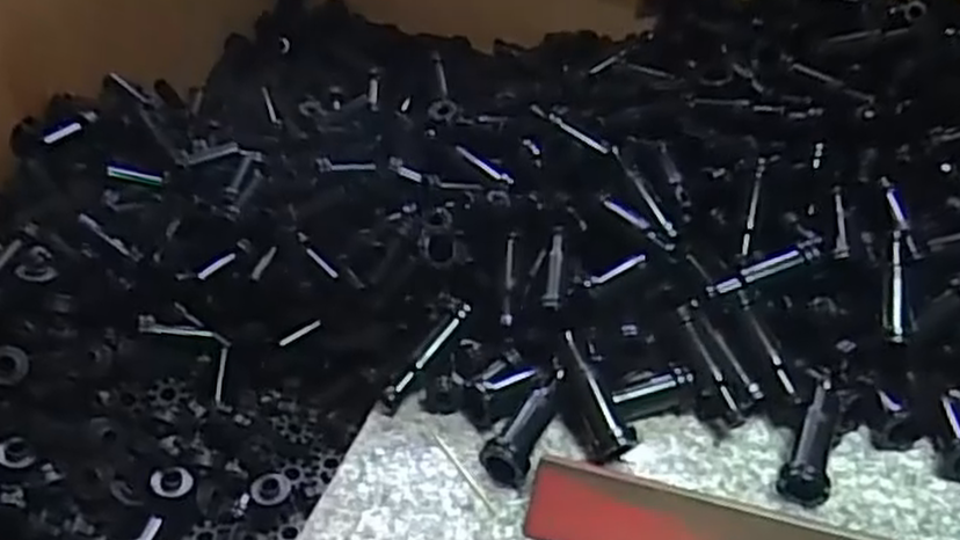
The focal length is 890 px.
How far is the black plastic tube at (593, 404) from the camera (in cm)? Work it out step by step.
Edge pixels: (567, 329), (606, 462)
Real size: about 7.0 cm
Size in the image = sqrt((606 - 567)^2 + (462 - 329)^2) = 139 px
Distance from the camera = focal length * real size / size in the image = 890 * 7.0 / 139 = 44.8 cm
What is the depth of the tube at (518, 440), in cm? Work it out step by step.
Edge pixels: (552, 378), (501, 485)
Real size: about 5.8 cm
Size in the image = sqrt((552 - 501)^2 + (485 - 378)^2) = 119 px
Distance from the camera = focal length * real size / size in the image = 890 * 5.8 / 119 = 43.4 cm
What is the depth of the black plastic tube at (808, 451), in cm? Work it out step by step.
Edge pixels: (830, 379), (790, 500)
Real size: about 6.3 cm
Size in the image = sqrt((830 - 790)^2 + (500 - 379)^2) = 127 px
Distance from the camera = focal length * real size / size in the image = 890 * 6.3 / 127 = 44.1 cm
